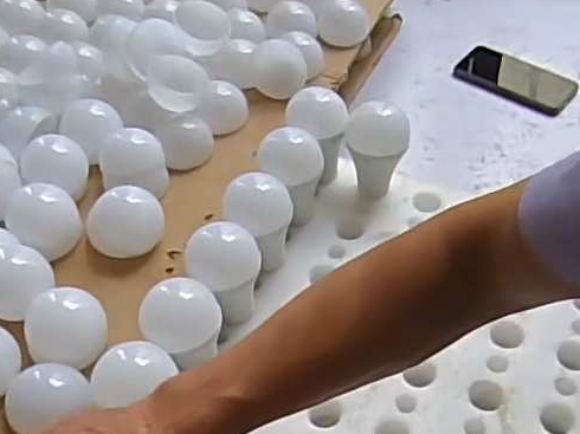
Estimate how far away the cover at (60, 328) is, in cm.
61.6
